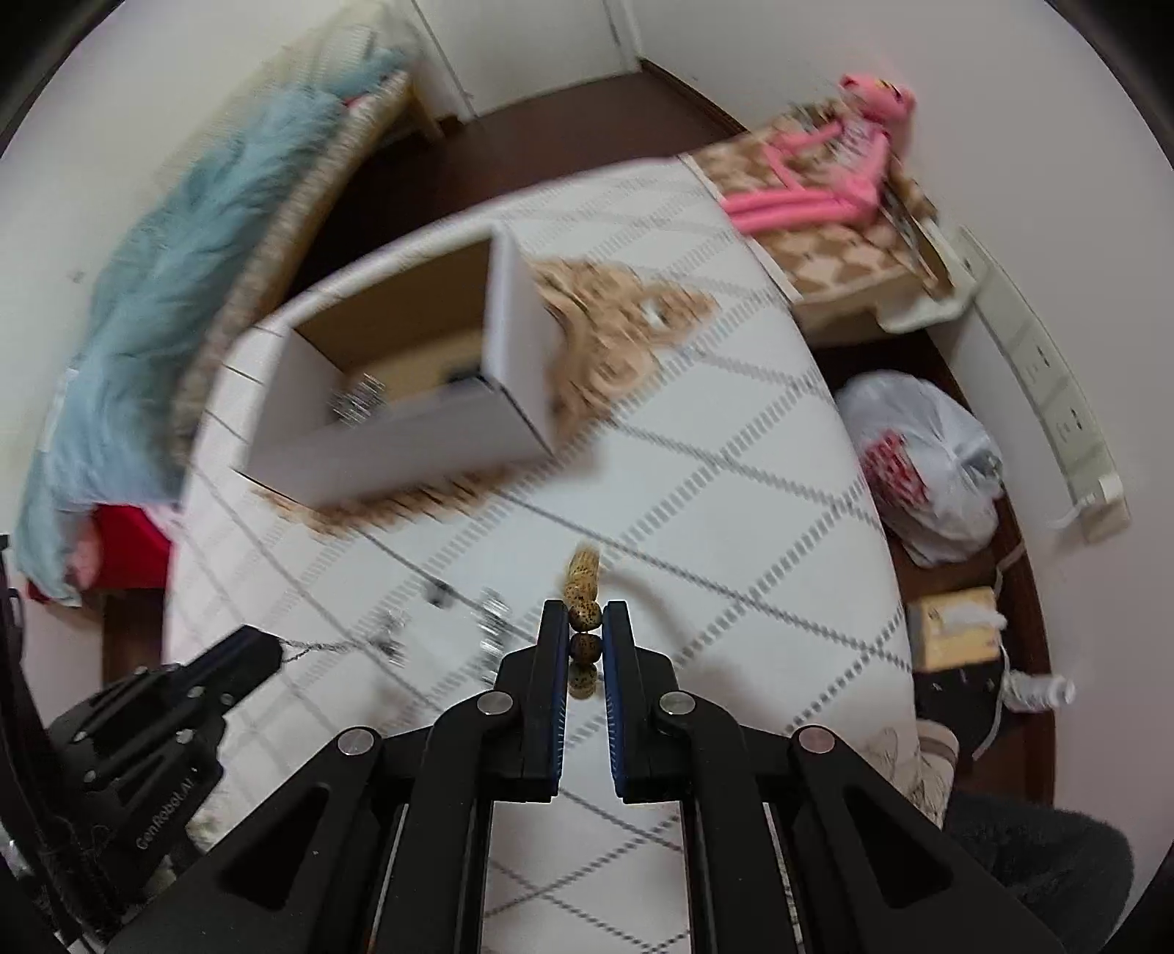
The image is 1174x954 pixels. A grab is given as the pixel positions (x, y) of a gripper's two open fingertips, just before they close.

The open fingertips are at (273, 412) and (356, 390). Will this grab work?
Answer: Yes

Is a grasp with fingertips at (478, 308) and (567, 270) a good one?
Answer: Yes

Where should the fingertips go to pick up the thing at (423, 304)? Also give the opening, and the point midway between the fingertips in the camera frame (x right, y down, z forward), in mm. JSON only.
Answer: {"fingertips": [[480, 357], [566, 339]], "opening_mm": 46, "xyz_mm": [-31, -75, 215]}

